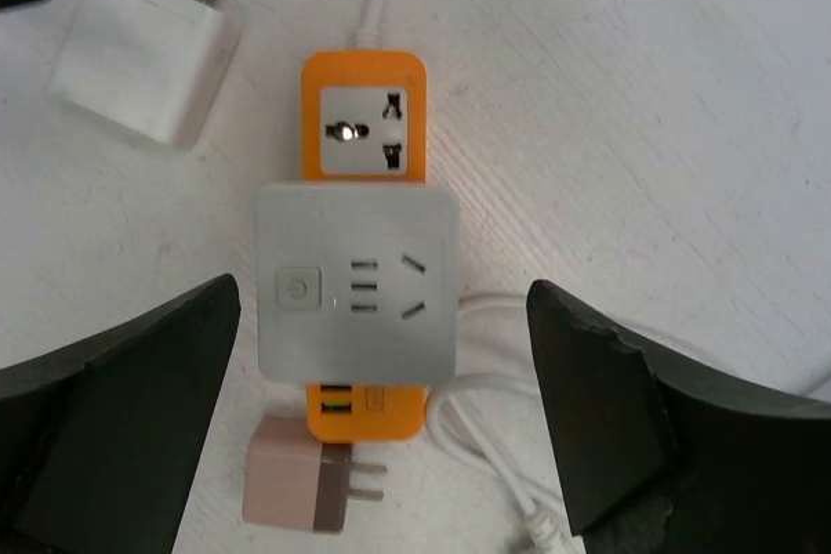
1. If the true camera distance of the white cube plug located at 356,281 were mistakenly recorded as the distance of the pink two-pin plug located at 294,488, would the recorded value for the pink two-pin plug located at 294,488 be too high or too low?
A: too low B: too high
A
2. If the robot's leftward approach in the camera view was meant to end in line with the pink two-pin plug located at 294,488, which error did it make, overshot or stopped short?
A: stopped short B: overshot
A
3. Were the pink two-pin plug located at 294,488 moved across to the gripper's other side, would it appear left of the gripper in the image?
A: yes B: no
B
